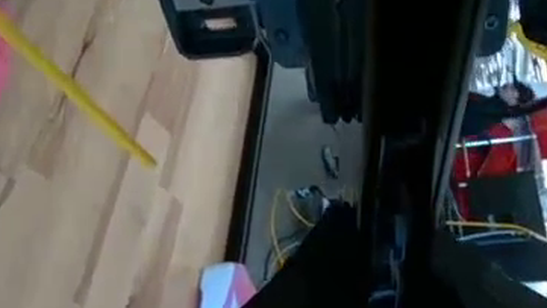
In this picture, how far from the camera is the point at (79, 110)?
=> 37.9 centimetres.
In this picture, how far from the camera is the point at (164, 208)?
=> 46.5 centimetres.
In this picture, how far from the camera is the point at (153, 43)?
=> 47.7 centimetres.
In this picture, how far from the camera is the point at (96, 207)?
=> 38.5 centimetres.
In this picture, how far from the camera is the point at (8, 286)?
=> 31.0 centimetres.
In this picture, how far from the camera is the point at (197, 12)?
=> 20.7 centimetres.
